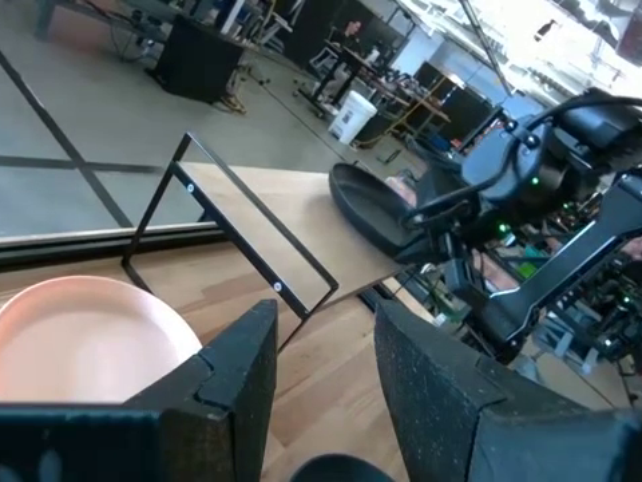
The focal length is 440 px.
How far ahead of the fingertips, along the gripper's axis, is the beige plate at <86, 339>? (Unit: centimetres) 23.8 cm.
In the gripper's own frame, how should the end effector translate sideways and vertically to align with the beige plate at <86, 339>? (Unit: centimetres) 19.7 cm to the left; 15.7 cm down.
